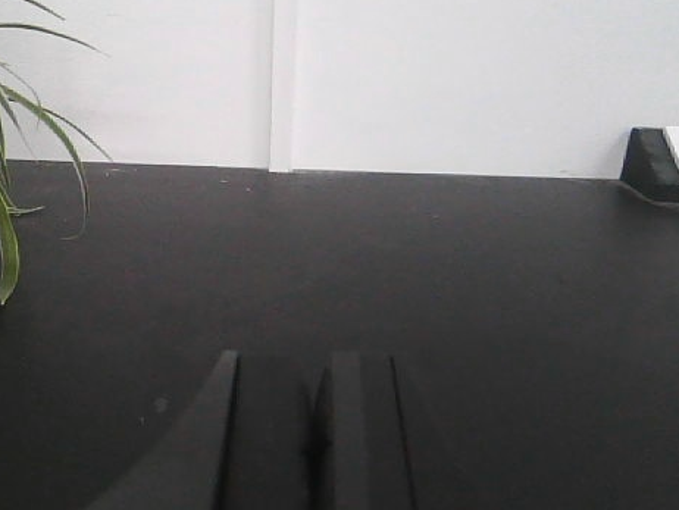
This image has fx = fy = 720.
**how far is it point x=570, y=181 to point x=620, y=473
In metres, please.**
A straight line from point x=570, y=181 to point x=620, y=473 would be 0.56 metres long.

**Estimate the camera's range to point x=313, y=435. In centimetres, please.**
In this image, the depth of point x=313, y=435 is roughly 10 centimetres.

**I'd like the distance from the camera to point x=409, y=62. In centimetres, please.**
From the viewpoint of this photo, point x=409, y=62 is 84 centimetres away.

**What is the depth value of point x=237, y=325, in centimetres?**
The range from the camera to point x=237, y=325 is 51 centimetres.

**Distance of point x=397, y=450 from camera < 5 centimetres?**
no

